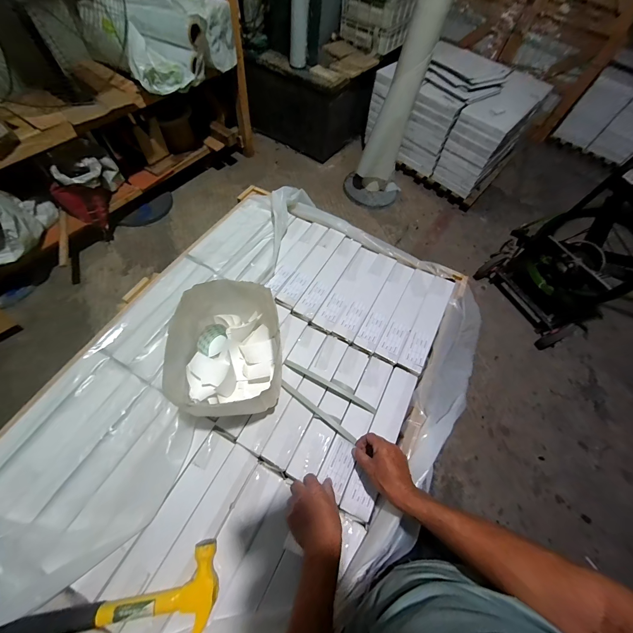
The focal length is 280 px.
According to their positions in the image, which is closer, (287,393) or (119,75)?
(287,393)

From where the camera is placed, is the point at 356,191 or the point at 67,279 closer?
the point at 67,279

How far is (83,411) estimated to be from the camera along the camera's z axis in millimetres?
584

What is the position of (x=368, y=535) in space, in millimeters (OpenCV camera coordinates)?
(95, 405, 512)

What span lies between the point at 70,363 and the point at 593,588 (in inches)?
36.85

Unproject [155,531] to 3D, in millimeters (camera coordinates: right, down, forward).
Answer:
(-291, 387, 499)

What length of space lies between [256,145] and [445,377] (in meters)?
2.472

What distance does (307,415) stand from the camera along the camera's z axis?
1.977 ft

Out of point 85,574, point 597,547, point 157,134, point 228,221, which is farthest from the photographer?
point 157,134

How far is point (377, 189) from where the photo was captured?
2.175 metres

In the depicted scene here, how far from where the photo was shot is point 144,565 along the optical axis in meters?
0.478

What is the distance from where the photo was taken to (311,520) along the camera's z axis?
439mm

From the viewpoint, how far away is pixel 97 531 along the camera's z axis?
0.493 metres

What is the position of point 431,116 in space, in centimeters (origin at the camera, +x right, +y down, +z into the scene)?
(86.2, -150.1, 207.5)

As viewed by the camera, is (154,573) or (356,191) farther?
(356,191)

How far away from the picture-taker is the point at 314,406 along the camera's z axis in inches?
23.50

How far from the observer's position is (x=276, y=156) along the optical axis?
237.3 centimetres

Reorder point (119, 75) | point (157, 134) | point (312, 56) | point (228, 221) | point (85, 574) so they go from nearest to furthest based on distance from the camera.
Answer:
point (85, 574) < point (228, 221) < point (119, 75) < point (157, 134) < point (312, 56)

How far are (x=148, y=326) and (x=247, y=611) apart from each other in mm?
602

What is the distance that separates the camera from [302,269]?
0.789 meters

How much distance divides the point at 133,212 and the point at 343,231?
5.429 feet

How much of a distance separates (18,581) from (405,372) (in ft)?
2.593

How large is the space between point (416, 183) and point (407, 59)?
0.939 meters
